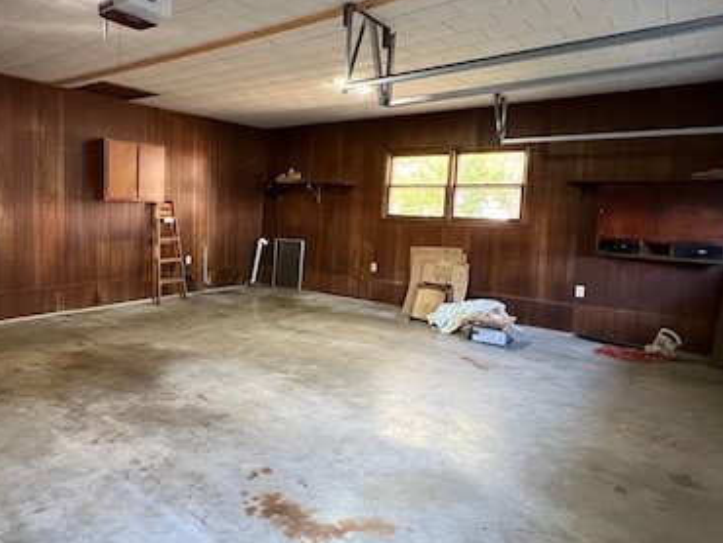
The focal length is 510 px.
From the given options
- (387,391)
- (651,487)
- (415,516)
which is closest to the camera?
(415,516)

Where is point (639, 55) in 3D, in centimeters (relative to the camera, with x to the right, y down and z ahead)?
(233, -188, 488)

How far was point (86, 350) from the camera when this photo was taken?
4473 mm

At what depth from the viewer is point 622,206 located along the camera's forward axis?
6.11m

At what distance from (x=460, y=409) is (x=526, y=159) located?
4.01m

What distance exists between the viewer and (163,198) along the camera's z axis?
22.5ft

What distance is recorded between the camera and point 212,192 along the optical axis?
26.3 feet

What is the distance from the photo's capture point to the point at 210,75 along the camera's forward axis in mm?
5179

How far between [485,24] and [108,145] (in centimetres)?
451

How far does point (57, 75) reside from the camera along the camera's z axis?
506 centimetres

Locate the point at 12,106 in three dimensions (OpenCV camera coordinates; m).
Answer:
(-3.98, -1.88, 5.14)

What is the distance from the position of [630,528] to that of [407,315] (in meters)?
4.40

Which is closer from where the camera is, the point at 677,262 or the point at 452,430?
the point at 452,430

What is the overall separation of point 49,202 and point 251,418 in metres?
4.26

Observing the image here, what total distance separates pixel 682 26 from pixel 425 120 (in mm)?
4718

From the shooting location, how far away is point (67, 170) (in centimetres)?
580

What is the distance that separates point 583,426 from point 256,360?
2.53 metres

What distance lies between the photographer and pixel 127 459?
2619mm

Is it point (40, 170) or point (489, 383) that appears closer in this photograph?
point (489, 383)

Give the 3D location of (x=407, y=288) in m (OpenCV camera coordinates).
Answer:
(0.57, 0.22, 7.66)

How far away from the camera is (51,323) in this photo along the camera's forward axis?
539 cm

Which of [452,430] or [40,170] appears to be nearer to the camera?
[452,430]

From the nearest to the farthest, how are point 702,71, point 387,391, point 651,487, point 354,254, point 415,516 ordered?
1. point 415,516
2. point 651,487
3. point 387,391
4. point 702,71
5. point 354,254
